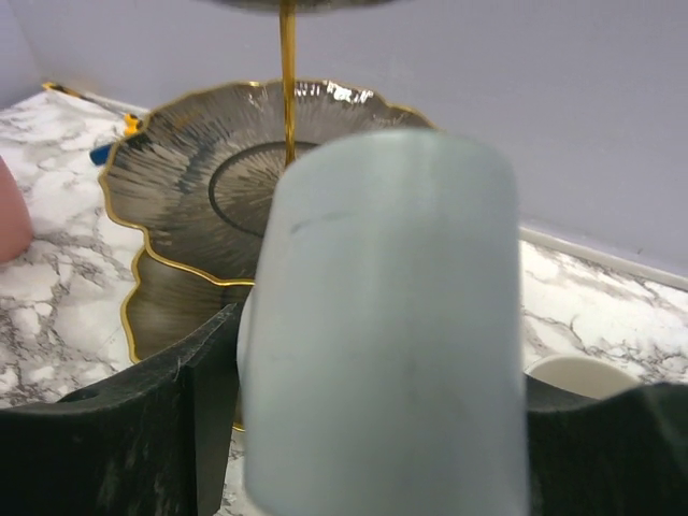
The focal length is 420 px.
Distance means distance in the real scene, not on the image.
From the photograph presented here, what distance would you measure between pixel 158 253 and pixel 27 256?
268 mm

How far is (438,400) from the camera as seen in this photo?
0.248 feet

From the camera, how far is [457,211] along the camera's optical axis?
3.70 inches

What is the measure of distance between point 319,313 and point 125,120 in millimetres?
541

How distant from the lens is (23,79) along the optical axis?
58.3 cm

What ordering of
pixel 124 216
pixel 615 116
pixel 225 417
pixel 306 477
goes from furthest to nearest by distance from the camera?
pixel 615 116
pixel 124 216
pixel 225 417
pixel 306 477

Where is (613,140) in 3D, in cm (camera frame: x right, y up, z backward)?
(22.7, 10.3, -35.6)

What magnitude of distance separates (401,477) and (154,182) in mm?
219

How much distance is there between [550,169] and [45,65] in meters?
0.677

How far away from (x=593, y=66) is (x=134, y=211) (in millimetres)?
348

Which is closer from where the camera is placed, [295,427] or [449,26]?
[295,427]

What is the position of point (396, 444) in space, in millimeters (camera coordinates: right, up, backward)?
(9, -33, -75)

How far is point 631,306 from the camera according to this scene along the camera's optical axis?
1.203 feet

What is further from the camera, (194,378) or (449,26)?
(449,26)

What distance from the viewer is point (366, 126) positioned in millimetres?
292

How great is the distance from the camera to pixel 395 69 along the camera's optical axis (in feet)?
1.296

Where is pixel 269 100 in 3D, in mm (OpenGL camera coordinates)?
(-56, 115, -300)

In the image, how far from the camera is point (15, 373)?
0.972 ft

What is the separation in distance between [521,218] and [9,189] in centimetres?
46.4

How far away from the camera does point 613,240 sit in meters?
0.411

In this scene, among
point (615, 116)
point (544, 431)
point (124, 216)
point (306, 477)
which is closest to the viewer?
point (544, 431)

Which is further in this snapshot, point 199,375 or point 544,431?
point 199,375

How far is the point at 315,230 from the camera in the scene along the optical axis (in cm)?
9.3
